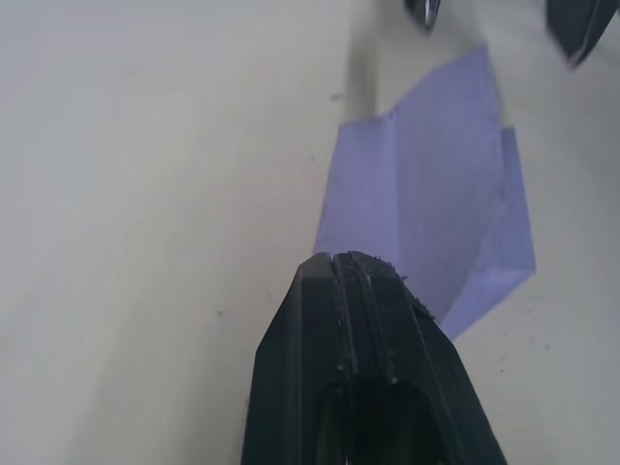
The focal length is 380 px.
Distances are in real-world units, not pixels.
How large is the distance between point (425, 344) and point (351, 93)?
0.157 meters

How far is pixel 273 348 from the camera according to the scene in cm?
6.3

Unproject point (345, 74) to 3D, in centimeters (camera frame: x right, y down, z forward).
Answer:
(1.9, -8.6, 20.7)

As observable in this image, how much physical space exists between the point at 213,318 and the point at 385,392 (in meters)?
0.084

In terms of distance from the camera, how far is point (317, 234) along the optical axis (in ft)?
0.437

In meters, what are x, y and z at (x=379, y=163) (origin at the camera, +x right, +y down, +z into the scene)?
(0.026, -0.026, 0.145)

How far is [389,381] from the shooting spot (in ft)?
0.182

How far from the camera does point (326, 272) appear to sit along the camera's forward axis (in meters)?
0.072

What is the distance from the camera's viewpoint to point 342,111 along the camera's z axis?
0.594ft

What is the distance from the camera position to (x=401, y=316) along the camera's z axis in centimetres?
6.5

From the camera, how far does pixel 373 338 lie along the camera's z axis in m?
0.060

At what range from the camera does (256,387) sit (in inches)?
2.35

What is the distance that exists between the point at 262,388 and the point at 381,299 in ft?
0.081

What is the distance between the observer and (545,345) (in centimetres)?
10.9

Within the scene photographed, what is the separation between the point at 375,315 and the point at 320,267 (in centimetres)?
1.6

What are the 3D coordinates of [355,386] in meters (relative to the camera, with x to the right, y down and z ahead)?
(0.006, 0.022, 0.055)
